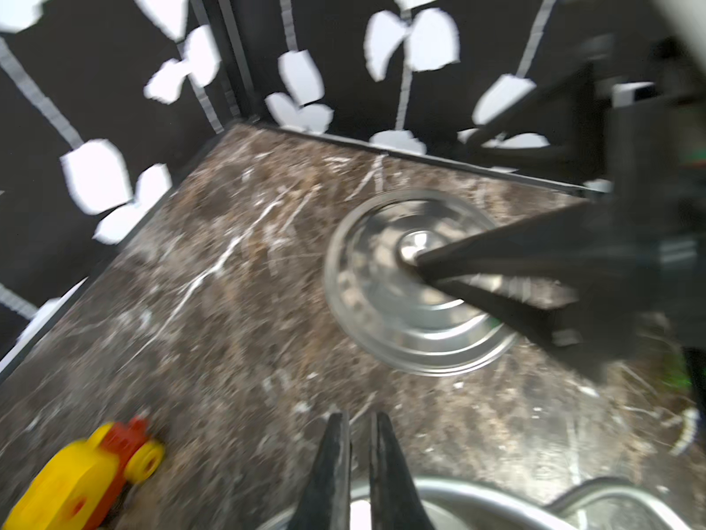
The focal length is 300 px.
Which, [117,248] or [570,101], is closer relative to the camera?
[570,101]

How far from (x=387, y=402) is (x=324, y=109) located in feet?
1.691

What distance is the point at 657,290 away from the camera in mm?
69

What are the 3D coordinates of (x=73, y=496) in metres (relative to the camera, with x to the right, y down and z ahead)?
(-0.211, 0.164, 0.234)

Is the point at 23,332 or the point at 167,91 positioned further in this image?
the point at 167,91

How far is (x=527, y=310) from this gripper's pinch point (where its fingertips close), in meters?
0.077

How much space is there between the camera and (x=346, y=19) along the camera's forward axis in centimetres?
45.4

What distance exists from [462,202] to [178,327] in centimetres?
42.0

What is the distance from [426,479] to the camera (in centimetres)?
14.4

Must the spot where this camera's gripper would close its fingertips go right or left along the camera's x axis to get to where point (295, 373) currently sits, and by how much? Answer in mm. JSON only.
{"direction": "left", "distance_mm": 65}

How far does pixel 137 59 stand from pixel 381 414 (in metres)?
0.551

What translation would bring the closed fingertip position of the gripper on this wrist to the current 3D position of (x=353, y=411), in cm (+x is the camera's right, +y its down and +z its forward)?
(-0.2, 9.3, 21.2)

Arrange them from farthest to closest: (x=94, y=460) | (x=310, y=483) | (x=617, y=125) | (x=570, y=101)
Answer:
(x=94, y=460)
(x=570, y=101)
(x=617, y=125)
(x=310, y=483)

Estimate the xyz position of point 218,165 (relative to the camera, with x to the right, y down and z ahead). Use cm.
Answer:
(-23.3, -16.3, 51.8)

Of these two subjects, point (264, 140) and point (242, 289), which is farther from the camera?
point (264, 140)

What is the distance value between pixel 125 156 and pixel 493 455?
0.585 metres

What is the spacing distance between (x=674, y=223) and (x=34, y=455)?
487mm

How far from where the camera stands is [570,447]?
0.926ft

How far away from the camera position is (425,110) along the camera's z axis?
1.696 feet

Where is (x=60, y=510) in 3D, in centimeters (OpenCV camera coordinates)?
(-21.4, 16.9, 22.8)

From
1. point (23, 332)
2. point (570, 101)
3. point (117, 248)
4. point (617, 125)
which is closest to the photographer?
point (617, 125)

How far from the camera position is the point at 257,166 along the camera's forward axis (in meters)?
0.514

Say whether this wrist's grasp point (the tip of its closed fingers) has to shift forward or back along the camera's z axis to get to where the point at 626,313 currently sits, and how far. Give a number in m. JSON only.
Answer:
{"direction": "back", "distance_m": 0.019}

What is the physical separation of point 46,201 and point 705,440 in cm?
74.9

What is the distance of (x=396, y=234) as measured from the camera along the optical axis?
15.75 inches

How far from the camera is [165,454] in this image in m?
0.296

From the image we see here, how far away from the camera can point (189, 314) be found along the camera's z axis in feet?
1.223
